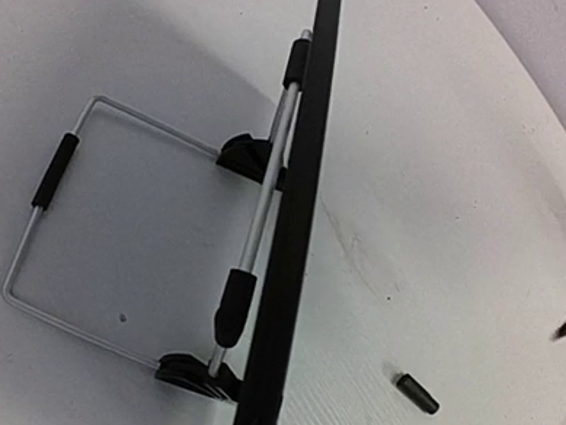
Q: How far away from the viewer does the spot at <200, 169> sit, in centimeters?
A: Around 33.9cm
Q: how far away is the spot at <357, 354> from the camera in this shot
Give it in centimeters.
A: Around 34.2cm
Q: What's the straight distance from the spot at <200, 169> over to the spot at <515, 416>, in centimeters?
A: Around 36.1cm
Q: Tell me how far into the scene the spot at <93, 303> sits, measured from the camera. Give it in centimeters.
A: Around 26.4cm
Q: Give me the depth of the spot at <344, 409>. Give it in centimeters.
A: Around 31.8cm
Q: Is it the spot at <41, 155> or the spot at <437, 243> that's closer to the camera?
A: The spot at <41, 155>
